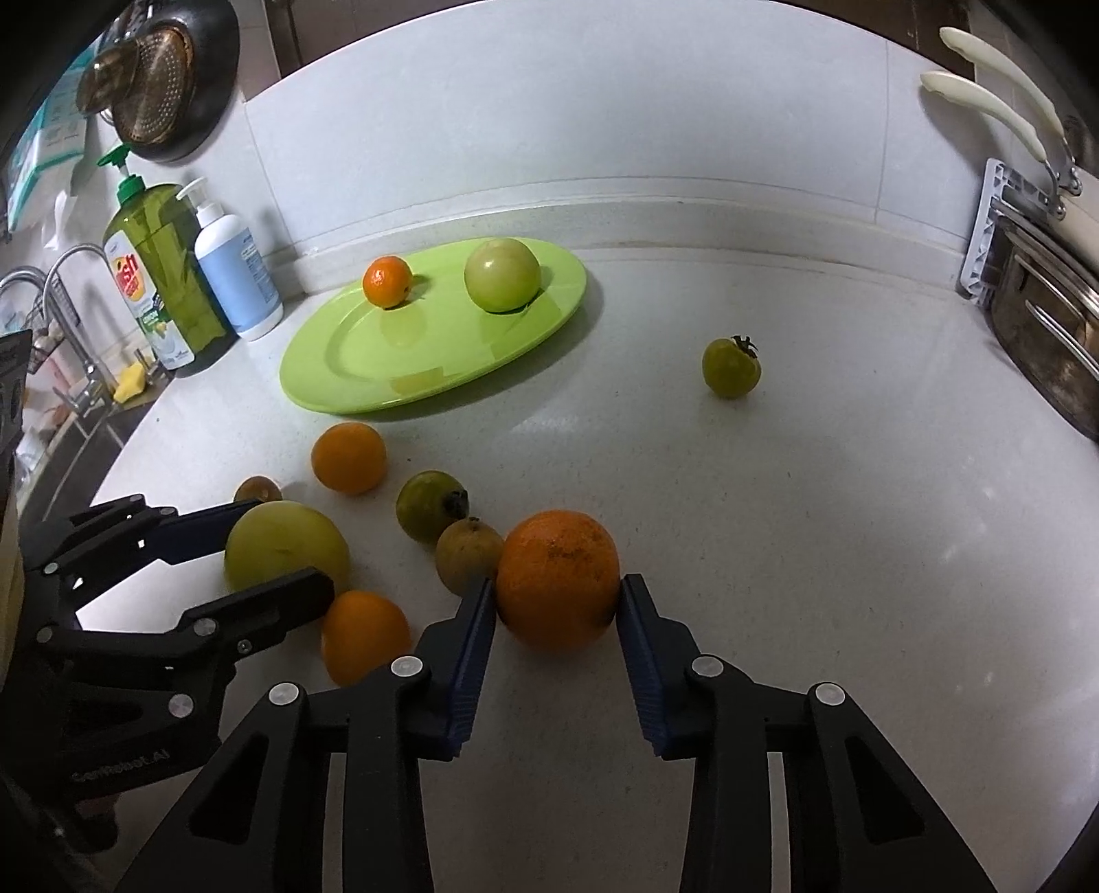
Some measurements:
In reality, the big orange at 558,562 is 3.3cm wide.
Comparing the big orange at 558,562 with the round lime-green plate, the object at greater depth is the round lime-green plate.
